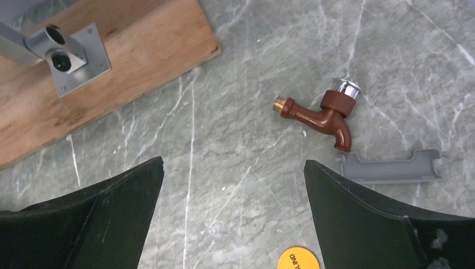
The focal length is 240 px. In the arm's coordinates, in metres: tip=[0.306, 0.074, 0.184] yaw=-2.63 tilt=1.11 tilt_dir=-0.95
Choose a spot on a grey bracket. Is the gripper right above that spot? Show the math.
Grey bracket: at (413, 170)
Spot straight below the gripper: (268, 177)
Offset right in the picture ≈ 0.170 m
Offset up in the picture ≈ 0.006 m
Picture right, in the arm's axes = (cos(yaw), sin(yaw)) = (cos(-2.63), sin(-2.63)) = (-0.872, -0.490)
Picture up, in the arm's axes = (-sin(yaw), cos(yaw)) = (0.490, -0.872)
Move = offset right · picture right + offset up · picture up = 0.170 · (-0.872, -0.490) + 0.006 · (0.490, -0.872) = (-0.145, -0.089) m
New position = tip + move = (0.306, 0.074) + (-0.145, -0.089) = (0.161, -0.015) m
Distance to move = √((-0.145)² + (-0.089)²) = 0.170 m
Lined up (within 0.02 m)? 0.170 ≥ 0.02, so no
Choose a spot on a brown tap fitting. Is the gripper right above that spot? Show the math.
Brown tap fitting: at (325, 120)
Spot straight below the gripper: (268, 177)
Offset right in the picture ≈ 0.073 m
Offset up in the picture ≈ 0.065 m
Picture right, in the arm's axes = (cos(yaw), sin(yaw)) = (cos(-2.63), sin(-2.63)) = (-0.872, -0.490)
Picture up, in the arm's axes = (-sin(yaw), cos(yaw)) = (0.490, -0.872)
Move = offset right · picture right + offset up · picture up = 0.073 · (-0.872, -0.490) + 0.065 · (0.490, -0.872) = (-0.032, -0.092) m
New position = tip + move = (0.306, 0.074) + (-0.032, -0.092) = (0.274, -0.018) m
Distance to move = √((-0.032)² + (-0.092)²) = 0.097 m
Lined up (within 0.02 m)? 0.097 ≥ 0.02, so no
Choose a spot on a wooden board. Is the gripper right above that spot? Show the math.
Wooden board: at (159, 39)
Spot straight below the gripper: (268, 177)
Offset right in the picture ≈ -0.163 m
Offset up in the picture ≈ 0.213 m
Picture right, in the arm's axes = (cos(yaw), sin(yaw)) = (cos(-2.63), sin(-2.63)) = (-0.872, -0.490)
Picture up, in the arm's axes = (-sin(yaw), cos(yaw)) = (0.490, -0.872)
Move = offset right · picture right + offset up · picture up = -0.163 · (-0.872, -0.490) + 0.213 · (0.490, -0.872) = (0.247, -0.106) m
New position = tip + move = (0.306, 0.074) + (0.247, -0.106) = (0.553, -0.032) m
Distance to move = √(0.247² + (-0.106)²) = 0.269 m
Lined up (within 0.02 m)? 0.269 ≥ 0.02, so no
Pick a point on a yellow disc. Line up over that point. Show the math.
Yellow disc: at (297, 258)
Spot straight below the gripper: (268, 177)
Offset right in the picture ≈ 0.033 m
Offset up in the picture ≈ -0.094 m
Picture right, in the arm's axes = (cos(yaw), sin(yaw)) = (cos(-2.63), sin(-2.63)) = (-0.872, -0.490)
Picture up, in the arm's axes = (-sin(yaw), cos(yaw)) = (0.490, -0.872)
Move = offset right · picture right + offset up · picture up = 0.033 · (-0.872, -0.490) + (-0.094) · (0.490, -0.872) = (-0.075, 0.066) m
New position = tip + move = (0.306, 0.074) + (-0.075, 0.066) = (0.231, 0.140) m
Distance to move = √((-0.075)² + 0.066²) = 0.100 m
Lined up before moving (within 0.02 m)? 0.100 ≥ 0.02, so no
